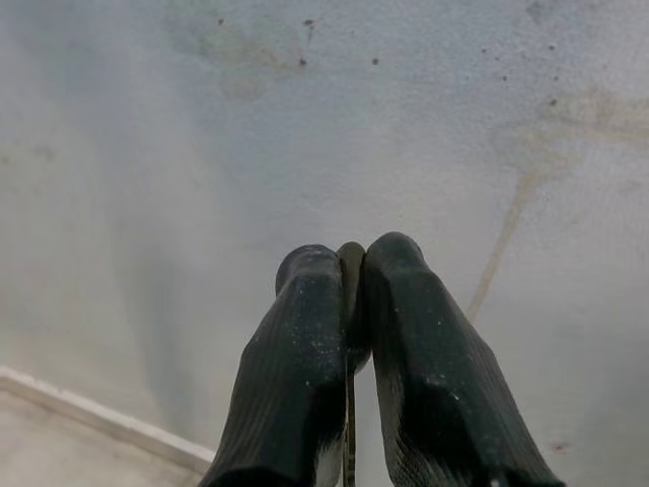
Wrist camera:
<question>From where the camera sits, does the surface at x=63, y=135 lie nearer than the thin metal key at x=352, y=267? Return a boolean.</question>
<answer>false</answer>
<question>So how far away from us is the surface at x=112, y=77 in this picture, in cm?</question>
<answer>35.9</answer>
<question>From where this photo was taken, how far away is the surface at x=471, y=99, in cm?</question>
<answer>27.6</answer>
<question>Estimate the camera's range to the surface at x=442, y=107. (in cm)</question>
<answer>28.5</answer>
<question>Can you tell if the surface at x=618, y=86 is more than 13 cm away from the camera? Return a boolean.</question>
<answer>true</answer>
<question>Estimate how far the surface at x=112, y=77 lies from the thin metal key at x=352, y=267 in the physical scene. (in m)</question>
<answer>0.362</answer>
